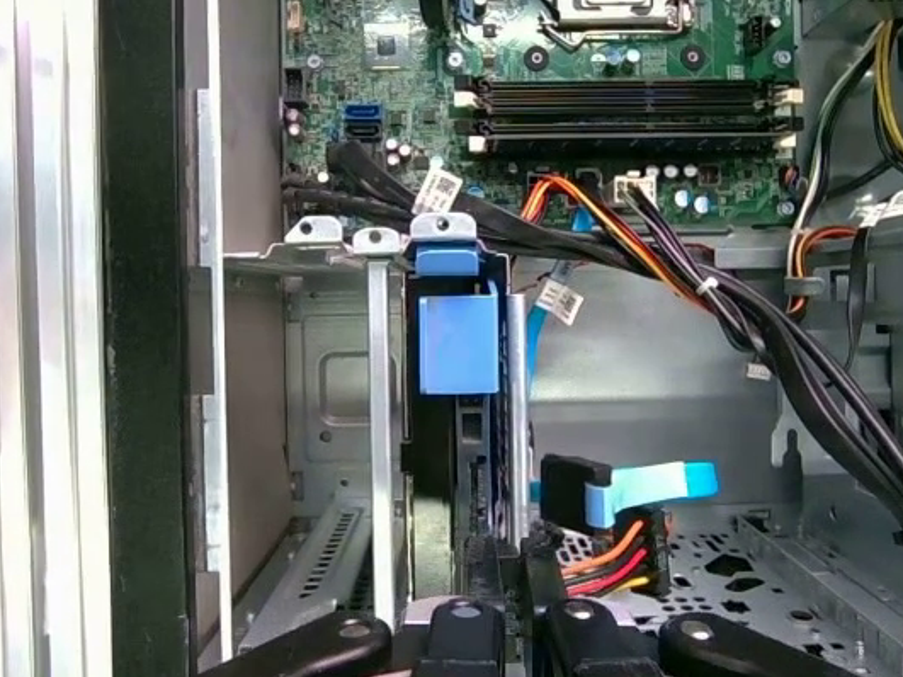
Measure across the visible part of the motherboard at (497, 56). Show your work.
True span ≈ 24.2 cm
Edges: (284, 56), (793, 56)
Apparent span = 793 - 284 = 509 px
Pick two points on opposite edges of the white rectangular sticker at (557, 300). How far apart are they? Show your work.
True span ≈ 1.8 cm
Edges: (542, 291), (577, 312)
Apparent span = sqrt((577 - 542)^2 + (312 - 291)^2) = 41 px
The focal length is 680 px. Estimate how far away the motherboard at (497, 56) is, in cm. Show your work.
Depth = focal length * true span / apparent span = 680 * 24.2 / 509 = 32.3 cm
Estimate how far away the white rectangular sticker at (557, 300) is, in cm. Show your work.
Depth = focal length * true span / apparent span = 680 * 1.8 / 41 = 29.9 cm
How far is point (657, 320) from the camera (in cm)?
33.8
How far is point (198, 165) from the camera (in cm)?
16.7
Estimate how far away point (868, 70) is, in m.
0.313
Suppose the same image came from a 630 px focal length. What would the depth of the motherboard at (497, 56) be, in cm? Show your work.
Depth = focal length * true span / apparent span = 630 * 24.2 / 509 = 30.0 cm
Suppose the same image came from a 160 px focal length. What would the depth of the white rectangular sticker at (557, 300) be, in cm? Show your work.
Depth = focal length * true span / apparent span = 160 * 1.8 / 41 = 7.0 cm
